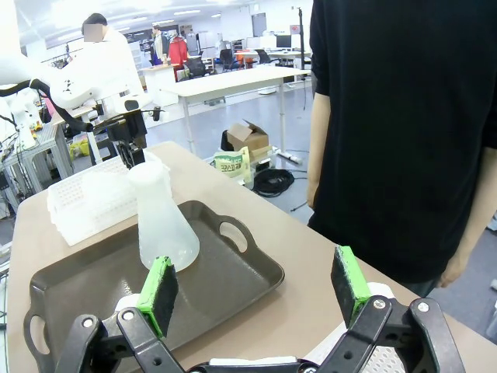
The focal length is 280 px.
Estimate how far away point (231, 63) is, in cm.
607.8
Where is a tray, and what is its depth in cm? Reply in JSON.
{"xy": [87, 283], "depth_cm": 42.1}
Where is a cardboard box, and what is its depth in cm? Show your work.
Pixel: (251, 136)
Opposite edges: (234, 148), (259, 128)
Apparent size = √((259 − 234)² + (148 − 128)²) = 32 px
Physical size ≈ 27.6 cm
Depth = focal length × physical size ÷ apparent size = 280 × 27.6 ÷ 32 = 241.5 cm
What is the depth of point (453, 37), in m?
0.267
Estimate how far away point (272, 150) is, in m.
2.466
